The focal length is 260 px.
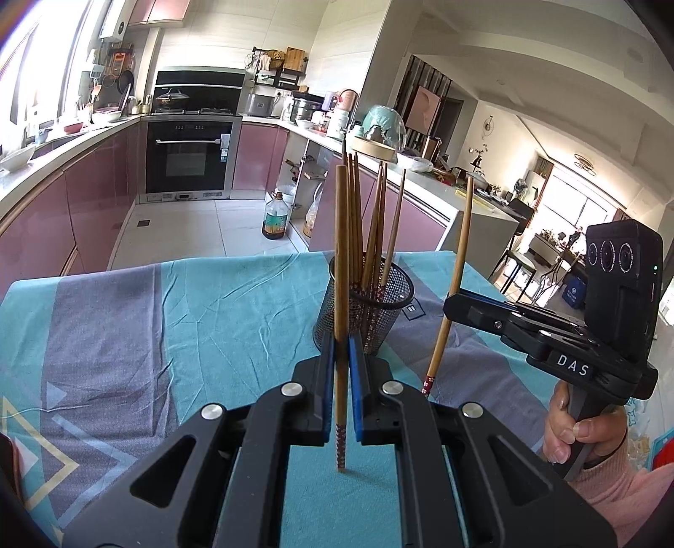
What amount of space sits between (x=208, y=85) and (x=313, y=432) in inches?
102.54

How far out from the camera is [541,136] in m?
3.449

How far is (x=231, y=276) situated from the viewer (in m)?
0.315

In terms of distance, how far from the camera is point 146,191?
5.459 feet

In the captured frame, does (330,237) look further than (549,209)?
No

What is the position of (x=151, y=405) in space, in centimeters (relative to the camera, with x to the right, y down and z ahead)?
(-15.9, 11.3, 15.5)

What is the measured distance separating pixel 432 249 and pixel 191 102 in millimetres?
2305

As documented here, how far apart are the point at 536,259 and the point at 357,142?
426.3 cm

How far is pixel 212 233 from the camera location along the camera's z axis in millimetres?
1644

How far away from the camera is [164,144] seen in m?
1.522

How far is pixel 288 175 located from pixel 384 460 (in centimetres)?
197.0

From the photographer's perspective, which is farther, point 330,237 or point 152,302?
point 330,237

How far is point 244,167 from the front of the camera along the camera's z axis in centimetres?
202.5

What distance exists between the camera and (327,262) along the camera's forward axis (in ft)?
1.310

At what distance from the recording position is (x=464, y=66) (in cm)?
233.2

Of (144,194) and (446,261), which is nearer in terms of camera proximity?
(446,261)

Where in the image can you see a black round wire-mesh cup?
(367, 312)

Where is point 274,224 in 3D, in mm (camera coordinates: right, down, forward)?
(-448, -330, 1733)
